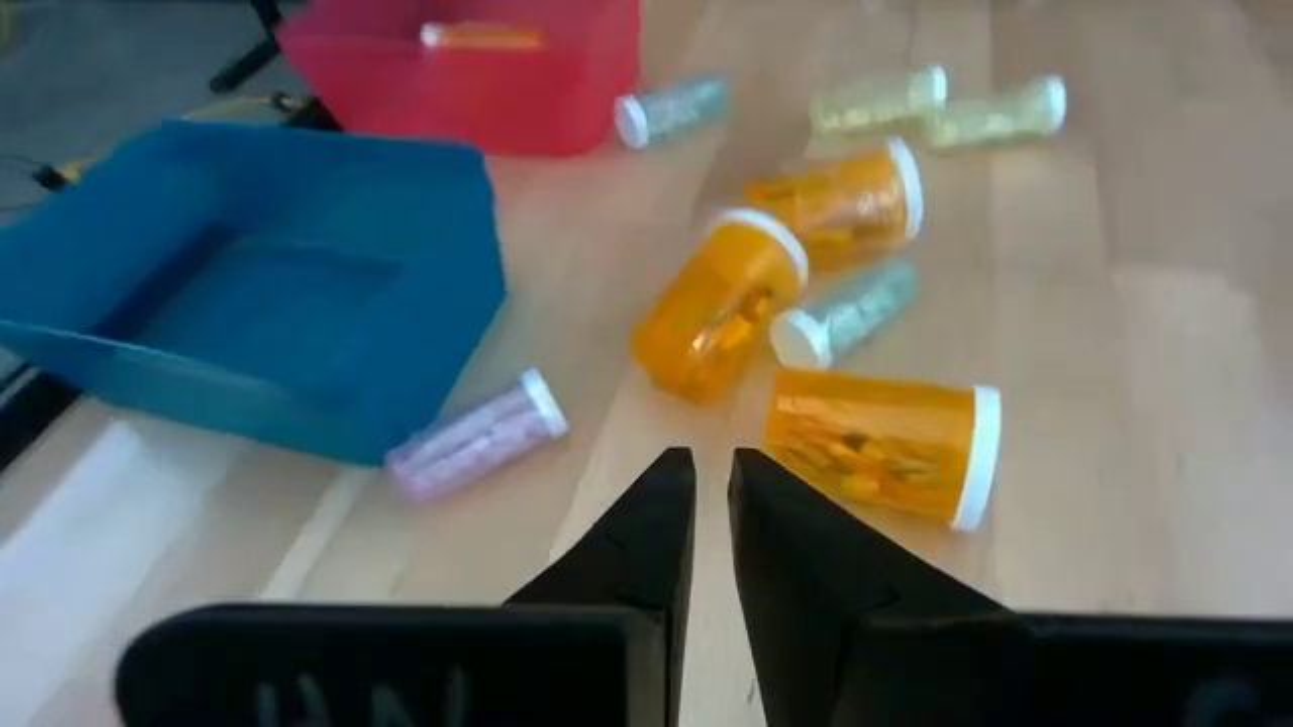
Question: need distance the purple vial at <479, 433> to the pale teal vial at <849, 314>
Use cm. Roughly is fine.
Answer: about 15 cm

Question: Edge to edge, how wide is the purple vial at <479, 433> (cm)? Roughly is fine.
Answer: about 2 cm

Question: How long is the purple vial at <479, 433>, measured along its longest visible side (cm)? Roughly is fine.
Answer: about 6 cm

